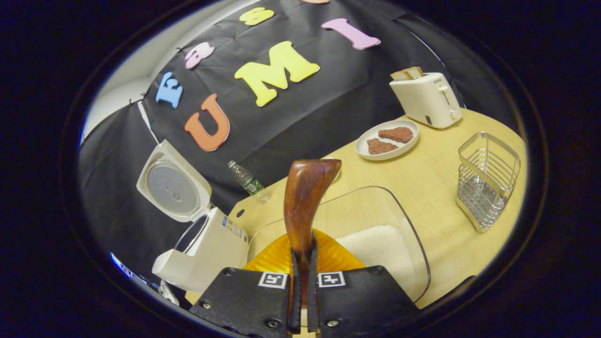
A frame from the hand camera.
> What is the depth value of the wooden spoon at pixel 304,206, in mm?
approx. 88 mm
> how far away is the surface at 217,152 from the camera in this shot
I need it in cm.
approx. 74 cm
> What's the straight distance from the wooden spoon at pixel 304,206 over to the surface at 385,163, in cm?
approx. 34 cm
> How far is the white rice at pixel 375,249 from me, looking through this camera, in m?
approx. 0.17 m
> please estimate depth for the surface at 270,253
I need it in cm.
approx. 10 cm
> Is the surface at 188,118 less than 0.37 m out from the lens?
no
